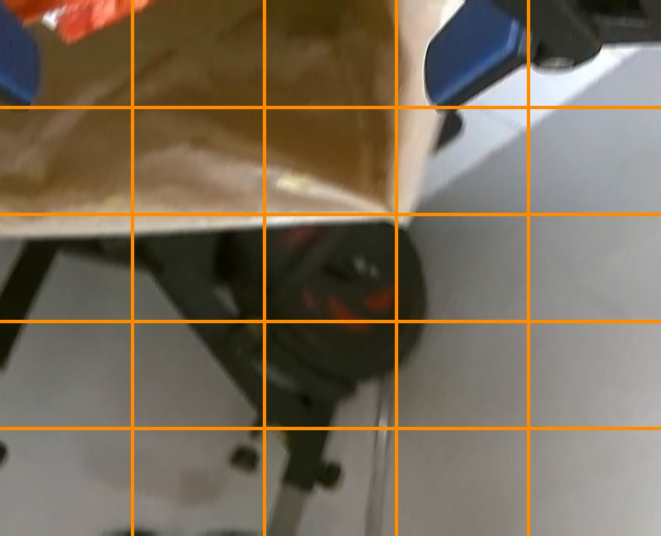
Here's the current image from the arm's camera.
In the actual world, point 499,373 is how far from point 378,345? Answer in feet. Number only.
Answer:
0.9
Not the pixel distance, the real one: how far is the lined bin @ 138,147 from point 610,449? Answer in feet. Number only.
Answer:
3.4
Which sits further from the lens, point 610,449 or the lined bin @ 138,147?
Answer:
point 610,449
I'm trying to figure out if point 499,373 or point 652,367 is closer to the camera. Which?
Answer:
point 652,367
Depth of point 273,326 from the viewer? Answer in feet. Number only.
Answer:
4.1
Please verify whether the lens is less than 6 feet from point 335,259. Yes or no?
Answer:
yes
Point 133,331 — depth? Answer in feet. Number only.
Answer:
4.3
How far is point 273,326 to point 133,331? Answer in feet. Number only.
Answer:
1.1
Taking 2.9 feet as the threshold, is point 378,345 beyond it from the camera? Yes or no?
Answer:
yes
